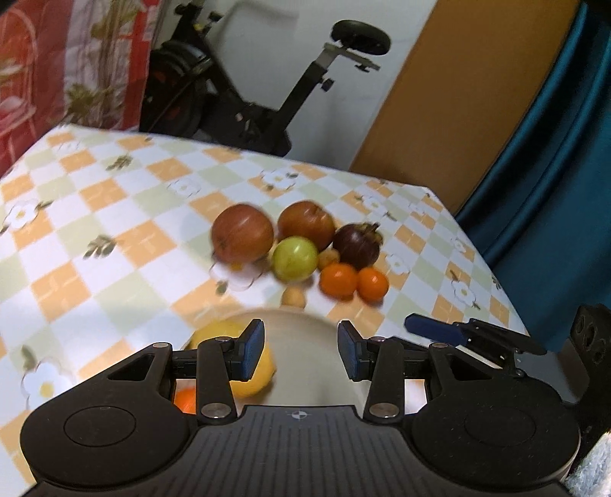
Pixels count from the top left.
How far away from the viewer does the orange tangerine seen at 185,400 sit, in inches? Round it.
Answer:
6 inches.
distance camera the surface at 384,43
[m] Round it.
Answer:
0.65 meters.
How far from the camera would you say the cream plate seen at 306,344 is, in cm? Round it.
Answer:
25 centimeters.
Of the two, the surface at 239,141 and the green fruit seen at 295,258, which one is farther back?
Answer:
The surface at 239,141.
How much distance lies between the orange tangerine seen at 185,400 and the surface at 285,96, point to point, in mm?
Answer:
1287 millimeters.
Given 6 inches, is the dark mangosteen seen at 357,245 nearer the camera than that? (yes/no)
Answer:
No.
